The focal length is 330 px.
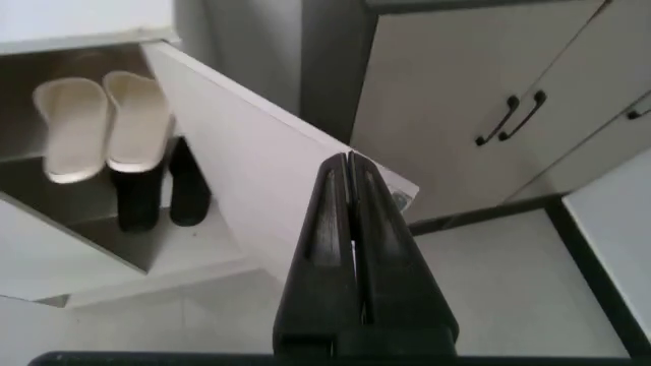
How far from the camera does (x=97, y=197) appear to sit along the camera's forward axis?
2.306 ft

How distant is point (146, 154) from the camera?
47.9 centimetres

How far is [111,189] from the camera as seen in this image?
0.712m

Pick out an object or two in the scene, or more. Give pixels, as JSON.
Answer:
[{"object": "sideboard", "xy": [458, 102]}]
